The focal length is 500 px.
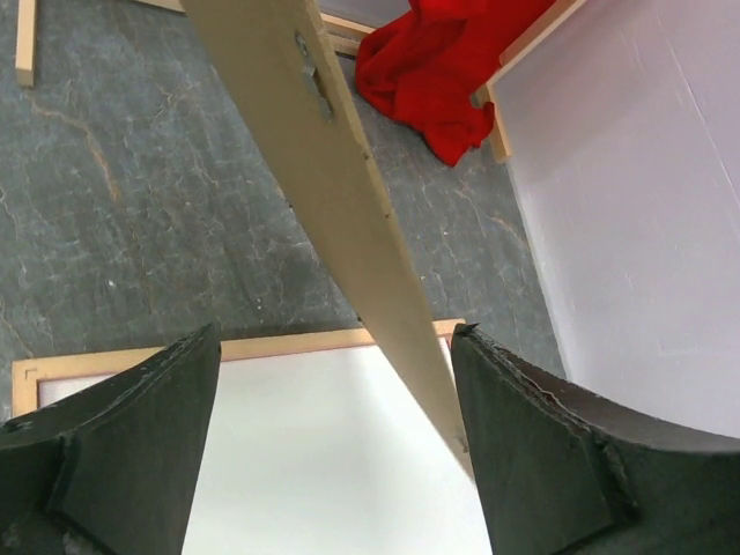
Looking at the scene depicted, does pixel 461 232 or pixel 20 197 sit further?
pixel 461 232

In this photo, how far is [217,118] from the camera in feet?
1.711

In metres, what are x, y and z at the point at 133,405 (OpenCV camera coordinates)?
(-0.041, 0.022, 0.085)

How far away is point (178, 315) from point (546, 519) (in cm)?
40.0

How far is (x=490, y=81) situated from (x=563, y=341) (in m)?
0.393

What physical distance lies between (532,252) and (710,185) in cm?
22.0

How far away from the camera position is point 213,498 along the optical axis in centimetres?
39.6

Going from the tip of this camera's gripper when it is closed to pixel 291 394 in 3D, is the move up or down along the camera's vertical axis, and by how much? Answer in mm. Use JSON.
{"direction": "down", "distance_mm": 92}

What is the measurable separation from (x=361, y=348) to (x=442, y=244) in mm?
188

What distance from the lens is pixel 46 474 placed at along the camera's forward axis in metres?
0.060

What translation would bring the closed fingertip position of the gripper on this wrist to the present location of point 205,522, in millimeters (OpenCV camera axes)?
(-120, 177, 239)

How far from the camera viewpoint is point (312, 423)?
462 mm

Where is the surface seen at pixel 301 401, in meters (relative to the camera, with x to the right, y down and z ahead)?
(-0.065, 0.116, 0.463)

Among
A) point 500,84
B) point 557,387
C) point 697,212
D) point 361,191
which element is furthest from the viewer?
point 500,84

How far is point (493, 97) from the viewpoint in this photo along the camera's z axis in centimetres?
75.7

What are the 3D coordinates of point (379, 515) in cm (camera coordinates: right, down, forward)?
(0.9, 22.2, 46.6)

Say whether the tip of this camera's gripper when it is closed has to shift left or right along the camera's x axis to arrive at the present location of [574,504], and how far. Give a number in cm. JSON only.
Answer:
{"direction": "right", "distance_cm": 4.0}

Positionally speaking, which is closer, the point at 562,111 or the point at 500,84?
the point at 562,111

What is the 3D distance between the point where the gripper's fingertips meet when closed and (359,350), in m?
0.369

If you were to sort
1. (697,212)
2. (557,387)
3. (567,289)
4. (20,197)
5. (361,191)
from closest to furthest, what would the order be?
1. (557,387)
2. (361,191)
3. (20,197)
4. (697,212)
5. (567,289)

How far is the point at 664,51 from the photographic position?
0.598 meters

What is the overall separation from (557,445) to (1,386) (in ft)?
1.327

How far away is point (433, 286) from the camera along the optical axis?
59.7 cm

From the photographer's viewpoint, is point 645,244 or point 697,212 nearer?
point 697,212

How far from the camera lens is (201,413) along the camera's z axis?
12.5cm

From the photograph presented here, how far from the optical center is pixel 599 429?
0.074 m

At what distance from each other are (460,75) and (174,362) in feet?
2.295
